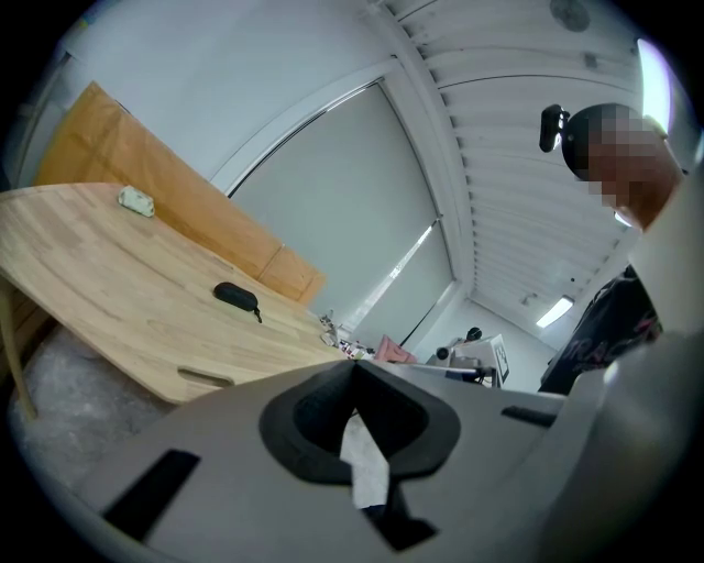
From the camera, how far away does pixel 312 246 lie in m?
1.260

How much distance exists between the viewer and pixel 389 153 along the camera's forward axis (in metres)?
1.287

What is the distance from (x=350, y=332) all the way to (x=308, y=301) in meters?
0.964

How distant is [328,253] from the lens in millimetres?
1366

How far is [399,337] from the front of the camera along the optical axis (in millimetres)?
2823

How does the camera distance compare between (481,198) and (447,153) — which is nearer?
(447,153)

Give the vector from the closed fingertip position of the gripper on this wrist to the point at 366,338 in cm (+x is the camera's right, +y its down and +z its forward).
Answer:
(18.9, 76.2, 209.6)

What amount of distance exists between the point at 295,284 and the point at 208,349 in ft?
2.604

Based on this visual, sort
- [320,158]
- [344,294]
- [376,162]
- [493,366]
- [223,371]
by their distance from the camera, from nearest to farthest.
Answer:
[493,366], [223,371], [320,158], [376,162], [344,294]

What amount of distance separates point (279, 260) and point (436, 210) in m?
2.069

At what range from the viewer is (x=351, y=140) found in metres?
1.053

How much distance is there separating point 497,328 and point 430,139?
3.775 meters

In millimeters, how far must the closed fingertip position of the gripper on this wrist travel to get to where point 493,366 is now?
165

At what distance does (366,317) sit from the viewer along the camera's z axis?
201.7 cm

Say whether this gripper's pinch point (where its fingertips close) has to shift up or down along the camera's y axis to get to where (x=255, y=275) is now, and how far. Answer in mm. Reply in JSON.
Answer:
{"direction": "up", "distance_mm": 75}

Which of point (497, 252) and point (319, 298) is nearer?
point (319, 298)

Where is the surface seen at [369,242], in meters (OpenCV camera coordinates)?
(0.159, -0.357, 1.570)

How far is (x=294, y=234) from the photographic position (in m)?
1.133

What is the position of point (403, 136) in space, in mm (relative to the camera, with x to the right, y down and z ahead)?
(493, -1393, 1281)

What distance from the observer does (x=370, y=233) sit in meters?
1.536

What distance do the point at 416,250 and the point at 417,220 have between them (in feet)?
1.290

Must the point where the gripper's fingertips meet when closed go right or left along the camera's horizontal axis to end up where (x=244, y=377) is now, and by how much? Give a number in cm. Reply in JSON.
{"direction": "left", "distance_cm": 24.8}

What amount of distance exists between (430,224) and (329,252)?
1517 millimetres

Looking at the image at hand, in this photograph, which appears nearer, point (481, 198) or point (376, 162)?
point (376, 162)

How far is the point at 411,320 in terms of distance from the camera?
111.76 inches

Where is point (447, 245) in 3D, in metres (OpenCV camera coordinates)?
(1.575, -0.560, 2.513)

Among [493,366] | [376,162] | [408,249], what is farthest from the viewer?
[408,249]
